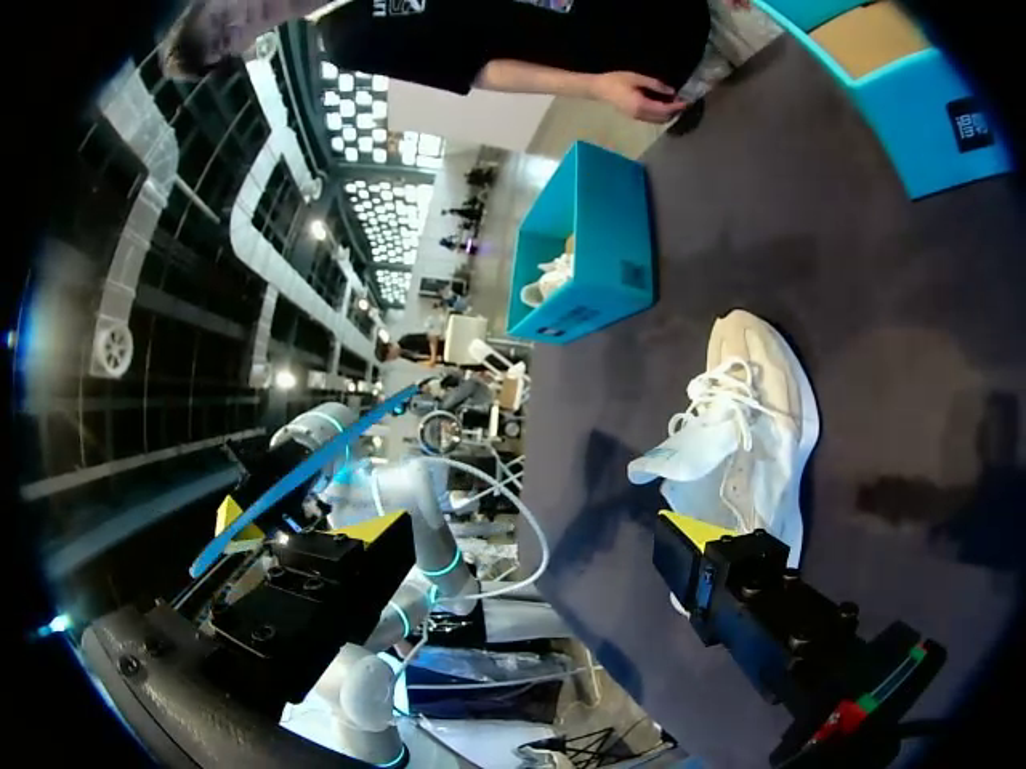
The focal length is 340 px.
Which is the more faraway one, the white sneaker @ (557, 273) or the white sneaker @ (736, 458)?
the white sneaker @ (557, 273)
